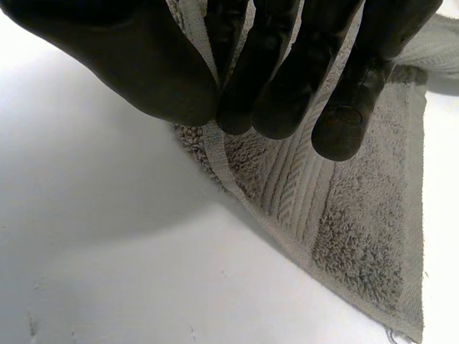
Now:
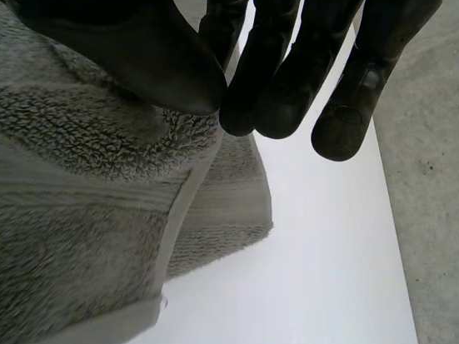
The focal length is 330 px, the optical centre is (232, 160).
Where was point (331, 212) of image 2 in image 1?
out of view
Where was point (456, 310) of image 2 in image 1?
out of view
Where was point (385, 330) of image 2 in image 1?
out of view
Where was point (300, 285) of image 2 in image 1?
out of view
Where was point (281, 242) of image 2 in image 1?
out of view
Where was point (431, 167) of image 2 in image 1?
out of view
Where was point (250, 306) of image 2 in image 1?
out of view
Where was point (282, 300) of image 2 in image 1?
out of view
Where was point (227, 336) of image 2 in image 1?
out of view
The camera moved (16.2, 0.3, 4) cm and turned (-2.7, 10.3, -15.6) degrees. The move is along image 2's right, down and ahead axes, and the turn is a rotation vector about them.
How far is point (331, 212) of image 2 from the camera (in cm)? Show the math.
Same point in image 1: out of view, so can't triangulate
Depth by eye ≈ 42.1 cm
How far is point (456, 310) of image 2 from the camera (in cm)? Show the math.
Same point in image 1: out of view, so can't triangulate
Depth by eye ≈ 52.2 cm
